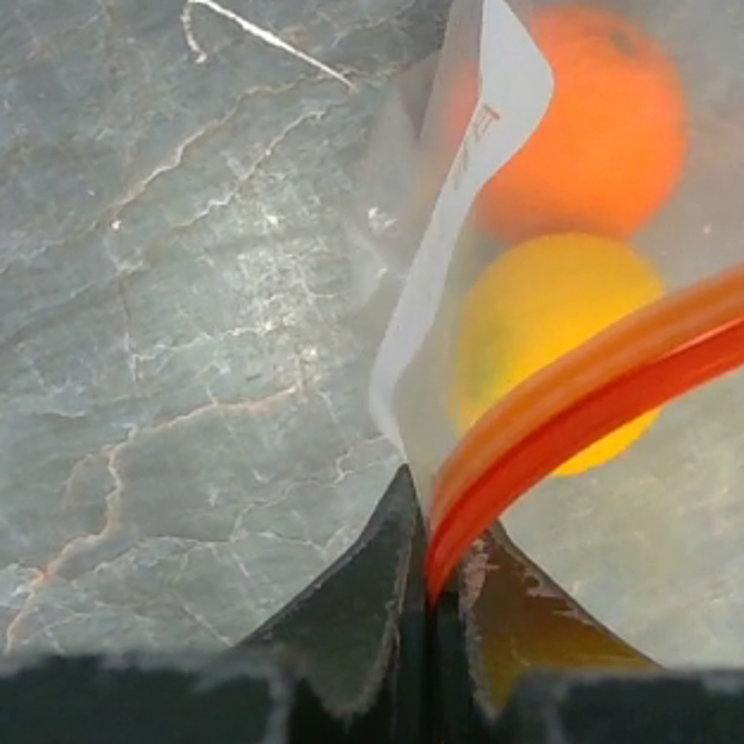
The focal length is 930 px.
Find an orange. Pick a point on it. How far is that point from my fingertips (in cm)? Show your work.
Where the fingertips would meet: pixel (434, 482), depth ≈ 14.9 cm
Orange: pixel (602, 162), depth ≈ 33.7 cm
Ahead = object depth - fingertip depth = 33.7 - 14.9 = 18.8 cm
Right of the fingertips ≈ 5.8 cm
Down from the fingertips ≈ -9.2 cm
Total distance = sqrt(ahead^2 + right^2 + down^2) = sqrt(18.8^2 + 5.8^2 + (-9.2)^2) = 21.7 cm
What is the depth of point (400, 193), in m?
0.340
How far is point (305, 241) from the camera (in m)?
0.344
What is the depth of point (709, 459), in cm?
37.2
